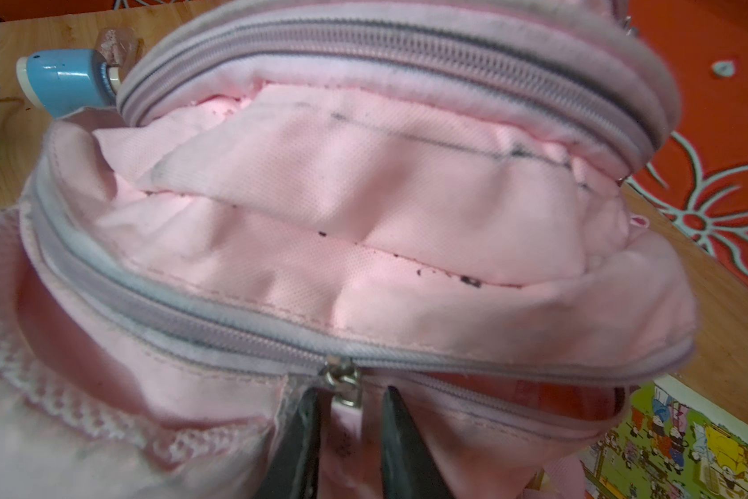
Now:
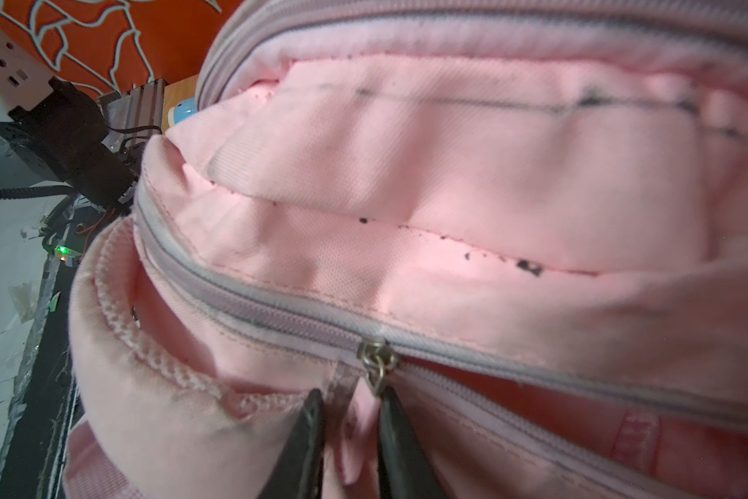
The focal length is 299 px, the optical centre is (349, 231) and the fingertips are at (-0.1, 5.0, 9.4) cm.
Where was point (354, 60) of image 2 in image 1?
[331, 90]
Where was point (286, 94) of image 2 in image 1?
[258, 107]
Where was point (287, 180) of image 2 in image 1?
[252, 187]
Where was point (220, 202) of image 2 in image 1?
[164, 207]
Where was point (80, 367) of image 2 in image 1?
out of view
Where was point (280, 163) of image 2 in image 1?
[246, 168]
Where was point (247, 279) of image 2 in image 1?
[191, 289]
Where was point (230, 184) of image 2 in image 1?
[182, 186]
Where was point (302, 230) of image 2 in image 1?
[260, 237]
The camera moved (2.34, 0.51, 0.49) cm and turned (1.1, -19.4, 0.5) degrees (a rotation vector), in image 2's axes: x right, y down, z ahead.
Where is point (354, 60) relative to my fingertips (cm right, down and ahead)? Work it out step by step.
Match in image 1: (331, 90)
Lens distortion: small
With the camera's turn undone = (331, 90) rotated by (-1.1, 19.4, -0.5) degrees = (433, 92)
Parallax in x = 433 - 354 = 79 px
Pixels from centre = 433 - 349 = 84 px
Depth = (focal length * move right - pixels from centre * move ahead) / parallax = (299 * 2.34 - 84 * 0.49) / 79 = (699.66 - 41.16) / 79 = 658.5 / 79 = 8.3 cm
Right of the camera ≈ 0.1 cm
Down from the camera ≈ -4.5 cm
Offset = (right, down, depth) - fingertips = (0.1, -4.5, 8.3) - (-0.1, 5.0, 9.4) = (0.2, -9.5, -1.1) cm
Would closing now pinch that exact spot? no
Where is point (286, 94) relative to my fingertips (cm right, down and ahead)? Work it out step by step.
Match in image 1: (258, 107)
Lens distortion: small
With the camera's turn undone = (258, 107) rotated by (-1.1, 19.4, -0.5) degrees = (361, 119)
Parallax in x = 361 - 286 = 75 px
Pixels from centre = 361 - 349 = 12 px
Depth = (focal length * move right - pixels from centre * move ahead) / parallax = (299 * 2.34 - 12 * 0.49) / 75 = (699.66 - 5.88) / 75 = 693.78 / 75 = 9.3 cm
Right of the camera ≈ -1.9 cm
Down from the camera ≈ -4.0 cm
Offset = (right, down, depth) - fingertips = (-1.9, -4.0, 9.3) - (-0.1, 5.0, 9.4) = (-1.8, -9.0, -0.1) cm
Would closing now pinch that exact spot? no
